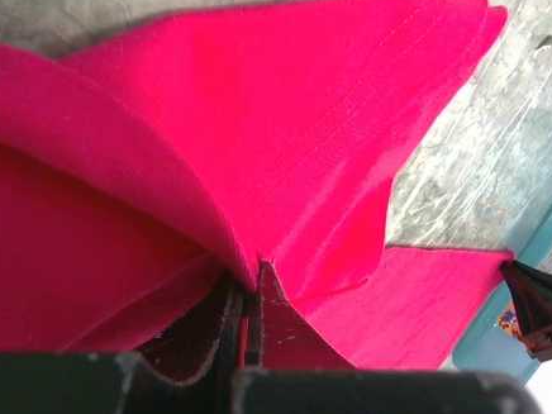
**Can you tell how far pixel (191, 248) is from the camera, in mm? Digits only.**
123

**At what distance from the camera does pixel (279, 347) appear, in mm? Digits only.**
82

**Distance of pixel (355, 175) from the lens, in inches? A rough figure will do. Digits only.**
7

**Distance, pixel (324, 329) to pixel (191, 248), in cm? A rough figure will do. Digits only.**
14

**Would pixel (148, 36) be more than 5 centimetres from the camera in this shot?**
yes

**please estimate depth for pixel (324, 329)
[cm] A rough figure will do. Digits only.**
25

